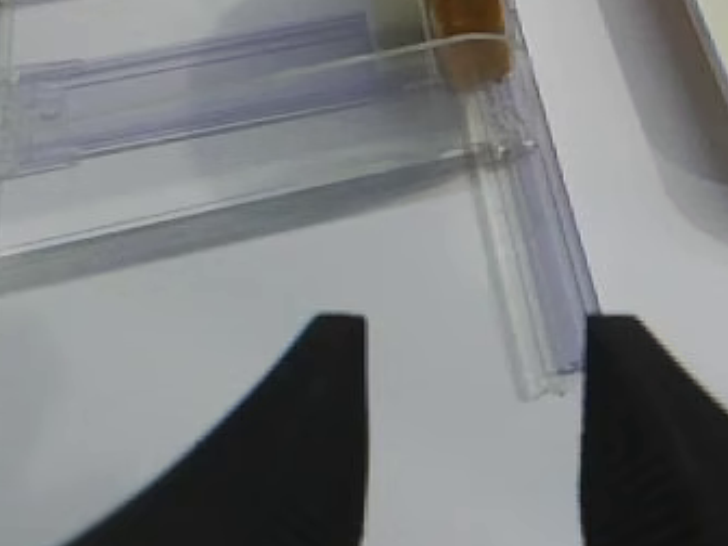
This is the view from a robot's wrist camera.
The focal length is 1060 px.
[INFO] the point at <432, 187> range from camera: 347 mm
[INFO] the point at <31, 406> range from camera: 333 mm
[INFO] the point at <696, 209> range from camera: 332 mm
[INFO] the point at <291, 66> range from camera: 379 mm
